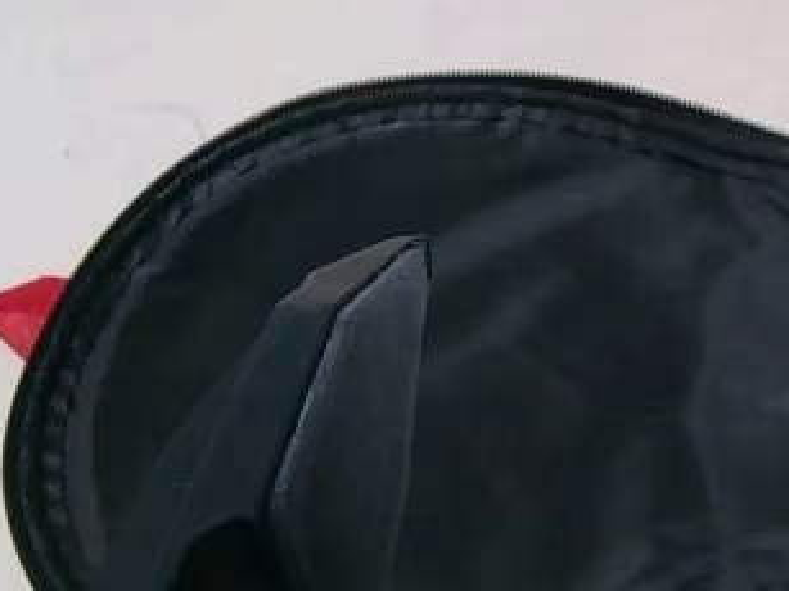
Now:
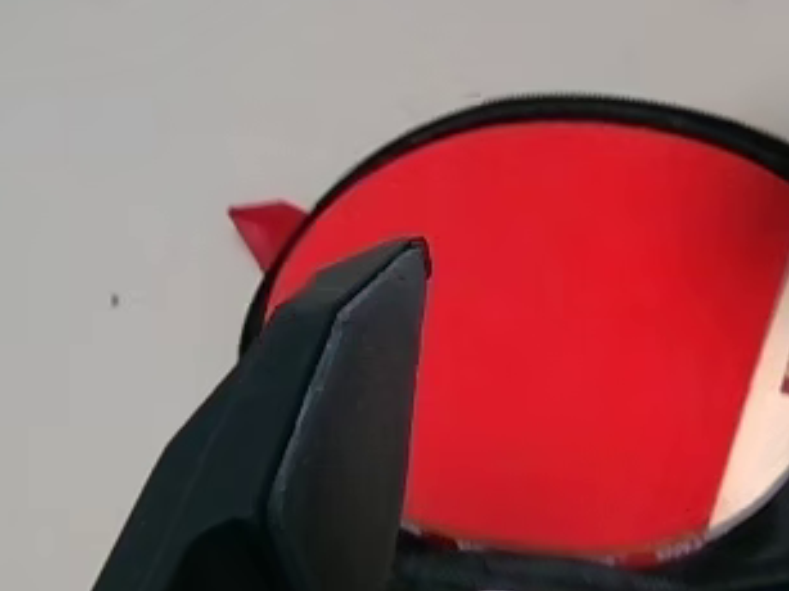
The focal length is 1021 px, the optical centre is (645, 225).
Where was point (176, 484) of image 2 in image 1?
on the gripper
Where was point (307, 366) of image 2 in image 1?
on the gripper
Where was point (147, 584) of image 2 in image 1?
on the gripper
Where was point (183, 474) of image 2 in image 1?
on the gripper
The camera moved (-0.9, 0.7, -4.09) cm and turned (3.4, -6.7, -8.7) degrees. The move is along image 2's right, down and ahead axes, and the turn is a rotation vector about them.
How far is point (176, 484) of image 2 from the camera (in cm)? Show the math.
Same point in image 1: it moves with the camera, so can't triangulate
Estimated depth ≈ 8.3 cm
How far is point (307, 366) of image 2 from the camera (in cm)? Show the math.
Same point in image 1: it moves with the camera, so can't triangulate
Estimated depth ≈ 9.8 cm
